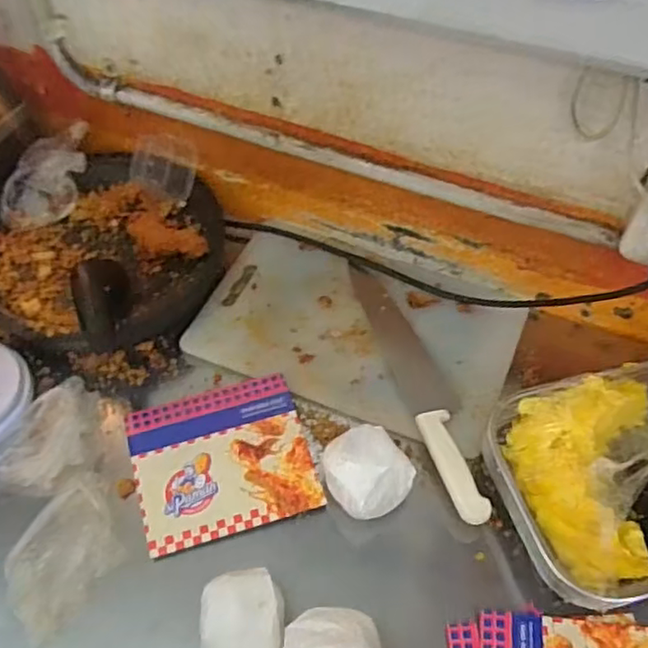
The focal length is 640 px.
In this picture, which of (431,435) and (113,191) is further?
(113,191)

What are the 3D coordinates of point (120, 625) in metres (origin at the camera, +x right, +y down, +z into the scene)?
(-0.182, 0.273, 0.543)

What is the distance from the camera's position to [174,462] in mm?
632

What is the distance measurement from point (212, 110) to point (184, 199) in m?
0.115

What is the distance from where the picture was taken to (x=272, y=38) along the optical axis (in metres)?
0.675

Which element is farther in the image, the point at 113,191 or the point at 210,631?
the point at 113,191

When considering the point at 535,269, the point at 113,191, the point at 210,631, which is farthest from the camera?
the point at 113,191

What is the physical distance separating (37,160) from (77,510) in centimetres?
44.2

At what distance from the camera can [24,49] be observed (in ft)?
2.810

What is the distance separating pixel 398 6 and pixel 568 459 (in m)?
0.430

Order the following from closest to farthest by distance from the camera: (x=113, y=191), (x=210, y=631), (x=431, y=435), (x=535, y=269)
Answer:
(x=210, y=631) → (x=431, y=435) → (x=535, y=269) → (x=113, y=191)

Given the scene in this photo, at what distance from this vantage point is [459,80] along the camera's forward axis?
62.3 cm

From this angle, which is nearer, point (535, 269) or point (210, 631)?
point (210, 631)

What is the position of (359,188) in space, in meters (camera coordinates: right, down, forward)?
(0.041, -0.151, 0.772)

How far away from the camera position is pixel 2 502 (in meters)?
0.602

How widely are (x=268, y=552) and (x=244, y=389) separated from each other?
18.0 centimetres

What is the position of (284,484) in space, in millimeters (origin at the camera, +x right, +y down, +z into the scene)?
(-39, 163, 616)

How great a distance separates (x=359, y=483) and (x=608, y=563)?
0.734 ft

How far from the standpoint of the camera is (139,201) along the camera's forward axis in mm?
843

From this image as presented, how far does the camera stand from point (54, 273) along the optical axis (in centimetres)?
76.4

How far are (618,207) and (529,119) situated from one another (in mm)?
125

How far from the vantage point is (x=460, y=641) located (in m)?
0.531

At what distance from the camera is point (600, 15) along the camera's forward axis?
512 millimetres
